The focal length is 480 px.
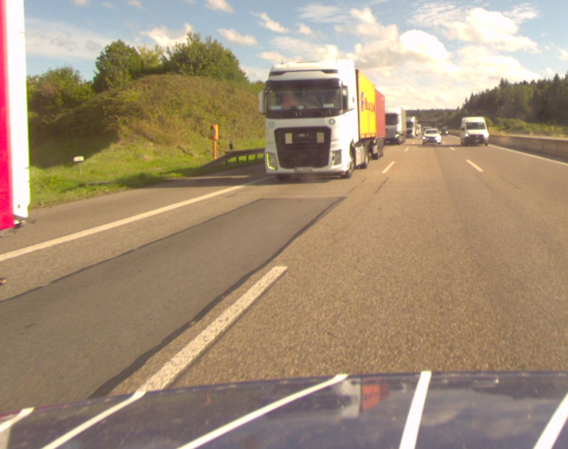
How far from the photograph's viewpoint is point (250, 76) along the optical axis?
5840 centimetres

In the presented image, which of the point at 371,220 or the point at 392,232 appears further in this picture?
the point at 371,220

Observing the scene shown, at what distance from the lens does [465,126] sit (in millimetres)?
39698

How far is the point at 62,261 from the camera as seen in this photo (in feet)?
25.8

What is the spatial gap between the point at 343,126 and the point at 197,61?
147ft

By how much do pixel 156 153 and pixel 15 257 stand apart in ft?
81.4

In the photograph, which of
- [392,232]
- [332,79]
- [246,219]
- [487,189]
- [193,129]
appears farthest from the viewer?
[193,129]

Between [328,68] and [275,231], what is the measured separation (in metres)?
7.65

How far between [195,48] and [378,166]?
4019cm

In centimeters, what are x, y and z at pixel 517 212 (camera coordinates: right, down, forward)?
(432, -10, 835)

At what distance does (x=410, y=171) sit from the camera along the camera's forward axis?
58.1 ft

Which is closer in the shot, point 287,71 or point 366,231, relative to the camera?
point 366,231

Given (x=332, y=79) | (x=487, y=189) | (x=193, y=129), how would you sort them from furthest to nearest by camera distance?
1. (x=193, y=129)
2. (x=332, y=79)
3. (x=487, y=189)

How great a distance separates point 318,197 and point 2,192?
371 inches

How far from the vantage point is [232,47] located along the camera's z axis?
198ft

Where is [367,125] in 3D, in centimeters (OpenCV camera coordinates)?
(331, -393, 1921)

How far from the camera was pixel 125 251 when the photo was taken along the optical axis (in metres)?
8.12

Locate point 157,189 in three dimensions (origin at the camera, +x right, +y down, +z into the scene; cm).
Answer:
(-359, -113, 1618)

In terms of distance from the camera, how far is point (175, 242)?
27.7 ft

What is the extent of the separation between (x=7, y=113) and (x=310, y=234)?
5.35 m

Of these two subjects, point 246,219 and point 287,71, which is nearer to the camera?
point 246,219

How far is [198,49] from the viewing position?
55697 millimetres

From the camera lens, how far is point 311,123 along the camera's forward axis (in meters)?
14.4
